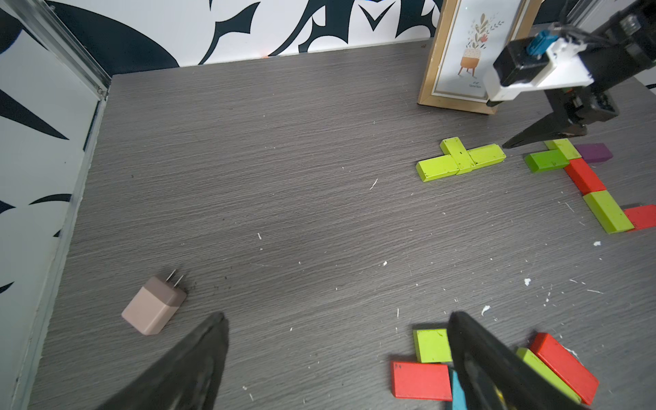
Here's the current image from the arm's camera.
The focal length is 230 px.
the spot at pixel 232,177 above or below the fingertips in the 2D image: above
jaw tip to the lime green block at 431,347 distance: 8.6 inches
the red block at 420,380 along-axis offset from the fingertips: 2.8 inches
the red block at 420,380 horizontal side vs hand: right
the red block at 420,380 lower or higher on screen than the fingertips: lower
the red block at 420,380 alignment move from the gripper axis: 3.6 inches right and 7.2 inches down
